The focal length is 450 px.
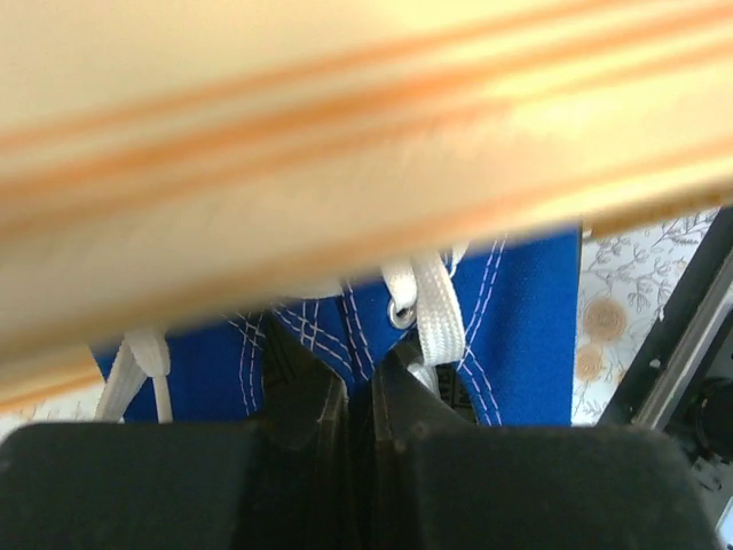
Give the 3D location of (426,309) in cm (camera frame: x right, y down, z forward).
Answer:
(1.3, 0.6, 10.0)

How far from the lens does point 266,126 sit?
0.091 m

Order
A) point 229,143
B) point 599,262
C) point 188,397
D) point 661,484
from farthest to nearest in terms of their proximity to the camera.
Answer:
point 599,262 > point 188,397 > point 229,143 > point 661,484

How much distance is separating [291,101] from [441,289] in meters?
0.051

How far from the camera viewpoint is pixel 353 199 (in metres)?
0.091

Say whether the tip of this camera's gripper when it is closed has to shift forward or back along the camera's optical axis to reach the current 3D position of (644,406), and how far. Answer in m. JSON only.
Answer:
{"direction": "forward", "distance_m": 0.243}

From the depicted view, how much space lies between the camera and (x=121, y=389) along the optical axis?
0.104m

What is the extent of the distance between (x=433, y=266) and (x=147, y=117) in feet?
0.222

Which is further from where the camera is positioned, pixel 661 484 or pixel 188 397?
pixel 188 397

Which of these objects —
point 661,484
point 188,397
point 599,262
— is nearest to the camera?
point 661,484

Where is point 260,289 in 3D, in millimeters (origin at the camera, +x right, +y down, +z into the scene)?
(-22, 2, 89)

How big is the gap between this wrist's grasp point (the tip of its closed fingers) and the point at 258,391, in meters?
0.046

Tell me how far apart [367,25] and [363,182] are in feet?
0.115

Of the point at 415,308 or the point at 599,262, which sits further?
the point at 599,262

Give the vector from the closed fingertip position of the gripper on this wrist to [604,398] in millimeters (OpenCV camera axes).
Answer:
(202, 80, 224)

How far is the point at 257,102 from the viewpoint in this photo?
0.303ft

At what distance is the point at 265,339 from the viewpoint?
4.21 inches

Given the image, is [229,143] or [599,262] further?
[599,262]

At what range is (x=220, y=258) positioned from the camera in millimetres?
87

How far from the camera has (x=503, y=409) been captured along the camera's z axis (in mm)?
118

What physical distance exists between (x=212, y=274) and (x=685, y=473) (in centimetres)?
7.8

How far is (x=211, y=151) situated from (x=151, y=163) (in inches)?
0.47

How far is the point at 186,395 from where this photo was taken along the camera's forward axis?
109 millimetres

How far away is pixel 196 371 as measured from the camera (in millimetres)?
108

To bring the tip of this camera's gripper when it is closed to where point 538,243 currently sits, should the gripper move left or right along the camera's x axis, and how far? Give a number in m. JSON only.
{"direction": "right", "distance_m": 0.049}

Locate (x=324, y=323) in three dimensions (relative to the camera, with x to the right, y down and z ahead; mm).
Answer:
(-10, 9, 100)

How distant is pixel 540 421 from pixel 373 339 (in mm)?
57
